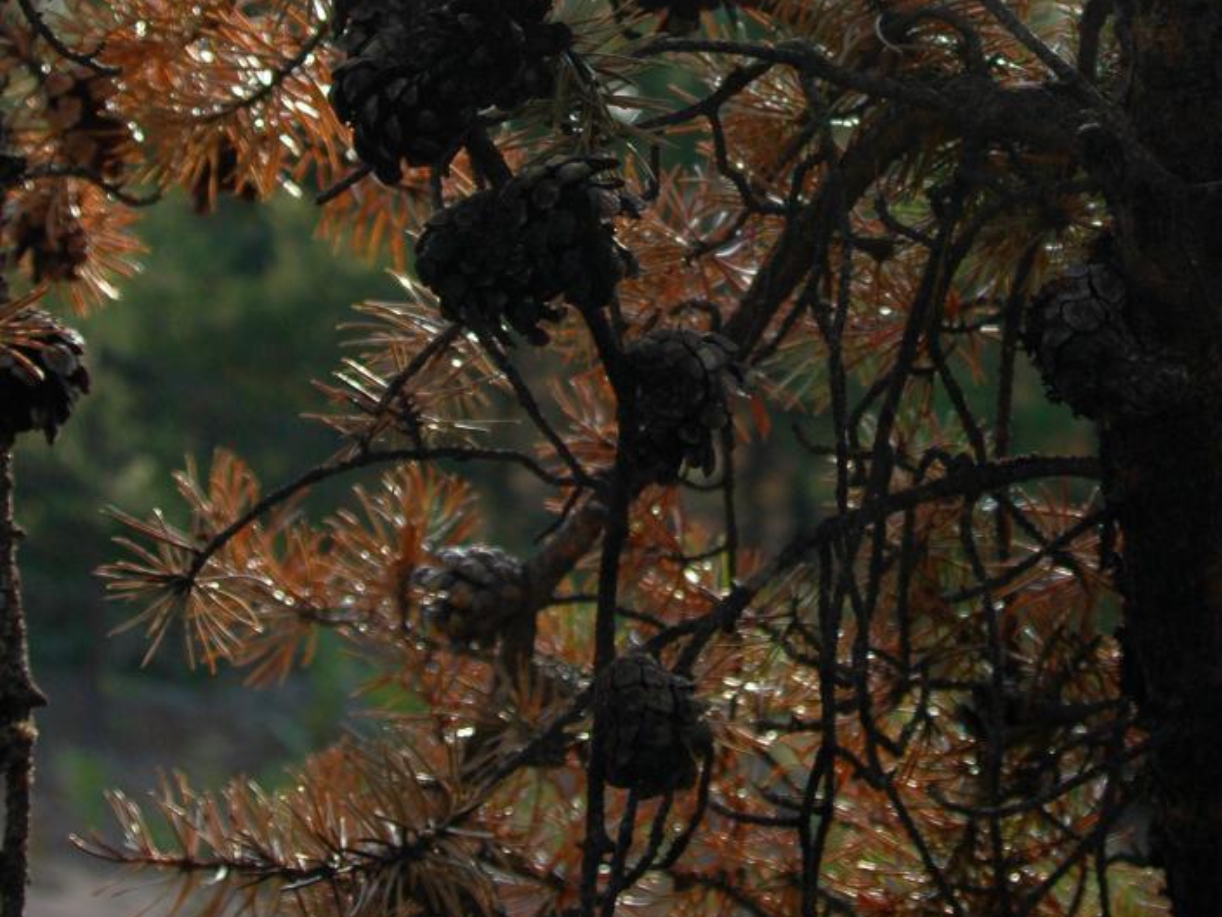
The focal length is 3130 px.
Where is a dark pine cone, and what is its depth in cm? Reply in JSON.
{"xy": [446, 77], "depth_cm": 68.5}
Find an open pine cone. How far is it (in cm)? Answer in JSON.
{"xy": [525, 249], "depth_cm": 68.5}
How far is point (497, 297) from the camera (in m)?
0.69
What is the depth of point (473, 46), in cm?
69.0
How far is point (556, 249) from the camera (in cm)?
68.5
